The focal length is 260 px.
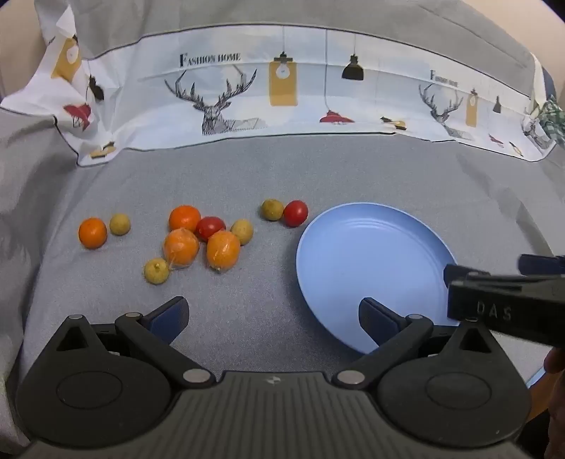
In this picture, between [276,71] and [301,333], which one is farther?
[276,71]

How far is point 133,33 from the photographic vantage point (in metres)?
0.355

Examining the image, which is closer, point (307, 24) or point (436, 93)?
point (307, 24)

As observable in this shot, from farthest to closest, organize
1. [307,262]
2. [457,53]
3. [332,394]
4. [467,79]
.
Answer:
1. [467,79]
2. [457,53]
3. [307,262]
4. [332,394]

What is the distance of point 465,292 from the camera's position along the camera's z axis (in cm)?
12.2

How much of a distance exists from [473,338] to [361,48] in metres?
0.644

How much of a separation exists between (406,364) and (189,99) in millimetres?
592

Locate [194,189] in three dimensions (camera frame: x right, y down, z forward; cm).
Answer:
(-11.7, -6.8, 36.1)

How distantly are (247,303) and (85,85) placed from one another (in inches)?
19.13

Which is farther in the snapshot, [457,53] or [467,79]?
[467,79]

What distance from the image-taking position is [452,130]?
588 millimetres

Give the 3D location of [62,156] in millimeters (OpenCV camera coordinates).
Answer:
(-348, -130, 309)

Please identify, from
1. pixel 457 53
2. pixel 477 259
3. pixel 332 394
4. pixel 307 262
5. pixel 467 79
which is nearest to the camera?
pixel 332 394

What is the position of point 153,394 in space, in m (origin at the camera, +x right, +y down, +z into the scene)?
(-0.029, 0.038, 0.049)

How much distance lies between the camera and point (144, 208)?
32.9cm

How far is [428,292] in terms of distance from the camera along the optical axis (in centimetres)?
26.9

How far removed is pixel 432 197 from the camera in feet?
1.271

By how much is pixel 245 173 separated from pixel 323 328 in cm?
25.3

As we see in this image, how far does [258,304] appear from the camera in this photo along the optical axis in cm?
25.7

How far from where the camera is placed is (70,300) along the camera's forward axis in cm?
22.8

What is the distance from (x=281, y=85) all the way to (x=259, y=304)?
1.579 ft

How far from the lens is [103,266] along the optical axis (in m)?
0.265

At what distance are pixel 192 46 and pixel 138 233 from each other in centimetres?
40.2
